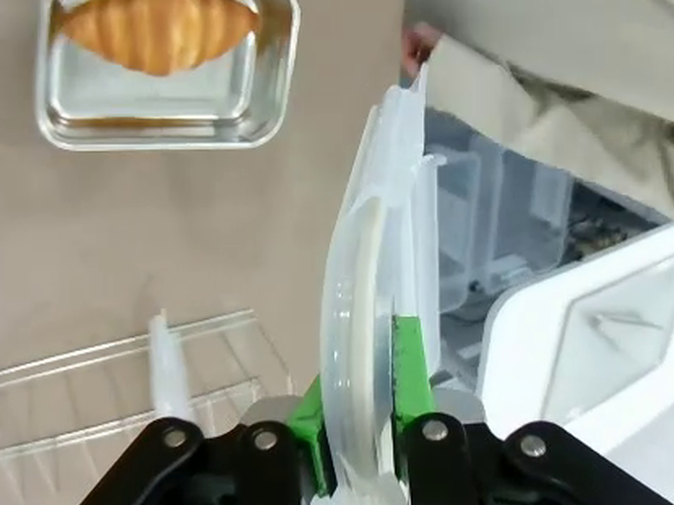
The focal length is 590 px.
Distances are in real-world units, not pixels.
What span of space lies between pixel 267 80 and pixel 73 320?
0.26 meters

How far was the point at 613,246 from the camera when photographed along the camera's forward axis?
86.6cm

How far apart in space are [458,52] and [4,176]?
397 mm

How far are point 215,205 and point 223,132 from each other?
6.5 centimetres

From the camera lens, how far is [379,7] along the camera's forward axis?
18.99 inches

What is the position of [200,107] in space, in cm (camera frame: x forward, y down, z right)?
(45.1, -11.3, -11.0)

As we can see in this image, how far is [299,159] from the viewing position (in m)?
0.51

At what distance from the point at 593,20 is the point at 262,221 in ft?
1.07

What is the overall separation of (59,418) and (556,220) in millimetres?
1778

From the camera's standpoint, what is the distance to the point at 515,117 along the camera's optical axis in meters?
0.51

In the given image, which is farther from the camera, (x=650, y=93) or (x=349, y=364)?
(x=650, y=93)

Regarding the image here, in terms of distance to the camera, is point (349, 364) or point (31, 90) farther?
point (31, 90)

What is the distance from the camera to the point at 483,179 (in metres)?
1.73

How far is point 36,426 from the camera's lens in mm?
499

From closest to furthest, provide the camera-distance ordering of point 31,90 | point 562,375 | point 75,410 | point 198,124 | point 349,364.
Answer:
point 349,364, point 31,90, point 198,124, point 75,410, point 562,375

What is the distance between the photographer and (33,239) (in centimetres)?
43.6

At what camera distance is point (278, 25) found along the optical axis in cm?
43.0

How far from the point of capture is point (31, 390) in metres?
0.48

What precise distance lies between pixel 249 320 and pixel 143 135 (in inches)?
8.13

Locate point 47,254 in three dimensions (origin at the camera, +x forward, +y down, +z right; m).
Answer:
(0.446, 0.003, -0.238)

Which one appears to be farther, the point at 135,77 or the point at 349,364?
the point at 135,77

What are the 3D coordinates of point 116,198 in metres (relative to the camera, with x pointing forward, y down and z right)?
(0.454, -0.042, -0.179)

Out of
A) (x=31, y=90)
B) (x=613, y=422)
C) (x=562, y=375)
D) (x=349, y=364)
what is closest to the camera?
(x=349, y=364)
